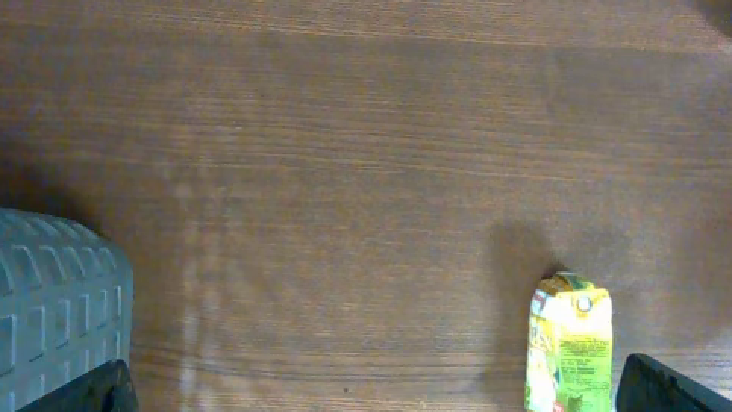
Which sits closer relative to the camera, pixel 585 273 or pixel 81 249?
pixel 81 249

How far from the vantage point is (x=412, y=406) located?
0.375 m

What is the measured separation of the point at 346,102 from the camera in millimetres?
386

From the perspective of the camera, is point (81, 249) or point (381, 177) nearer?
point (81, 249)

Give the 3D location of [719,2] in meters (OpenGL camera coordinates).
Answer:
(0.282, 0.163, -0.382)

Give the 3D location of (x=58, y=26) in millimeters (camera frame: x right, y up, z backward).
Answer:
(-242, 141, -393)

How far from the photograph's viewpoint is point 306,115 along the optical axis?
0.386 m

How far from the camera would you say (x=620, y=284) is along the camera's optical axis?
376 mm

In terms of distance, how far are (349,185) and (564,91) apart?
18.5 cm

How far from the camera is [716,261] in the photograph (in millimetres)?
375

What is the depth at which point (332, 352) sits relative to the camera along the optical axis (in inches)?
14.90

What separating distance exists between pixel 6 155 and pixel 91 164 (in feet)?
0.221

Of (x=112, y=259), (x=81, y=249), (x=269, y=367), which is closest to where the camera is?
(x=81, y=249)

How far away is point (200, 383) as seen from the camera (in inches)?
14.94

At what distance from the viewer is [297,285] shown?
0.381 m

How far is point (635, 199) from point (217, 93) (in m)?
0.338

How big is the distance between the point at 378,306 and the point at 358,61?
0.192 metres

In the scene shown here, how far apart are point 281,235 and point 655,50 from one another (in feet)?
1.081

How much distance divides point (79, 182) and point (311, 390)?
0.242 meters

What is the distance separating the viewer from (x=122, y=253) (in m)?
0.380

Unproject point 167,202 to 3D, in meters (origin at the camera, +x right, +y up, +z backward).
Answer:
(-0.154, 0.003, -0.386)

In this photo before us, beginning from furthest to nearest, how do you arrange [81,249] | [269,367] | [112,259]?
[269,367], [112,259], [81,249]
